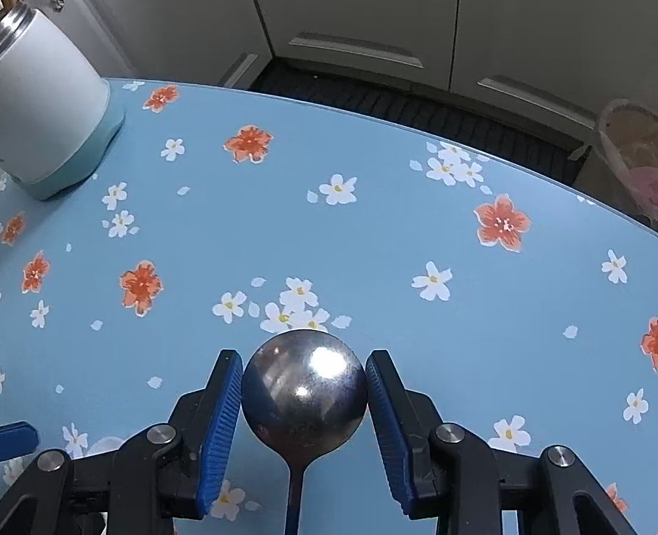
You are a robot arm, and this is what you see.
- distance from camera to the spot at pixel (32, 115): 15.5 cm
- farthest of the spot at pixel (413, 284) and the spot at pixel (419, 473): the spot at pixel (413, 284)
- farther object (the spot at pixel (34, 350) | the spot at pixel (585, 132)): the spot at pixel (585, 132)
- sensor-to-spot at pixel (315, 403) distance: 9.6 cm
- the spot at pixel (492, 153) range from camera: 73.2 cm
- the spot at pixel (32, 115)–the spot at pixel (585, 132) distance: 85.4 cm
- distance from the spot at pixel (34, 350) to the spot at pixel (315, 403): 18.2 cm
